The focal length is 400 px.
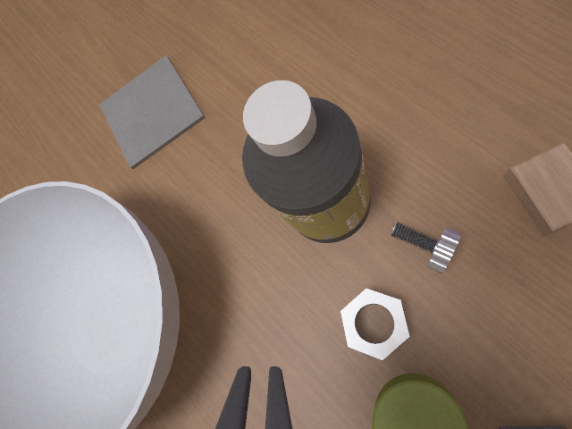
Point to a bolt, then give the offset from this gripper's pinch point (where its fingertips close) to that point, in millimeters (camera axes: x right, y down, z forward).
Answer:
(437, 248), offset (100, -25, 132)

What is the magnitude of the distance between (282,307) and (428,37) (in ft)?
0.773

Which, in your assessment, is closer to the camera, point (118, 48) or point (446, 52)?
point (446, 52)

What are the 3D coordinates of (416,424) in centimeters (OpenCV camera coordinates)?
(7.2, 11.5, 22.1)

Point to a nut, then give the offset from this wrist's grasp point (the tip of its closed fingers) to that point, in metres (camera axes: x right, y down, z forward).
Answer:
(356,337), offset (0.052, 0.032, 0.139)

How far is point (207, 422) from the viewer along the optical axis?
28.5 cm

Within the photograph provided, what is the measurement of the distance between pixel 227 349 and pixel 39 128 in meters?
0.290

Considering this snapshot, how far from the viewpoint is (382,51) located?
0.321m

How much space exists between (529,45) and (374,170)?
0.143 metres

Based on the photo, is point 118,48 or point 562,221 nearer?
point 562,221

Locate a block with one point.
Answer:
(545,188)

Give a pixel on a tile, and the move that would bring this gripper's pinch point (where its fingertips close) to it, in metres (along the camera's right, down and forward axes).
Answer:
(150, 112), offset (-0.114, -0.137, 0.245)

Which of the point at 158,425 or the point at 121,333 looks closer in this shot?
the point at 158,425

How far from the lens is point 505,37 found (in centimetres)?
29.8

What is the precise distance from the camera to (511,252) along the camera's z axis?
26.2cm

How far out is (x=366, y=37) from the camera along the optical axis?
0.327 m

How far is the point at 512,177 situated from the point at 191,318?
0.246 metres

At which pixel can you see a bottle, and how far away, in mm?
(306,162), 185 mm

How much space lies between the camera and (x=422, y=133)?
0.971ft

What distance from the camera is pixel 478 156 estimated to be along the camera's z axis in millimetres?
282

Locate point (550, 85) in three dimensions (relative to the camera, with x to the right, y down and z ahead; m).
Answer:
(0.185, -0.090, 0.281)

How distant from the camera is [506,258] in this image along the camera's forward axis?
262 mm

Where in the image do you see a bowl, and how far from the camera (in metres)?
[81, 311], 0.328 metres
